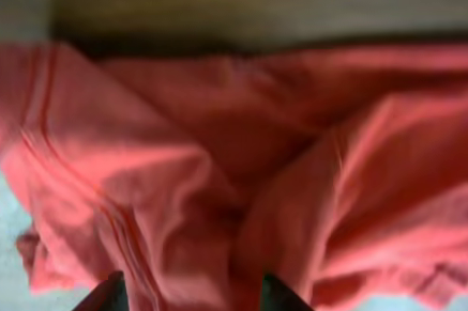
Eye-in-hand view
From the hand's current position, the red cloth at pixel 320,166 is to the right.
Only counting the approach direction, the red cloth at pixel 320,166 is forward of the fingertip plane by 6.1 cm.
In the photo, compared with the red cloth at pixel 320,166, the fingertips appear lower.
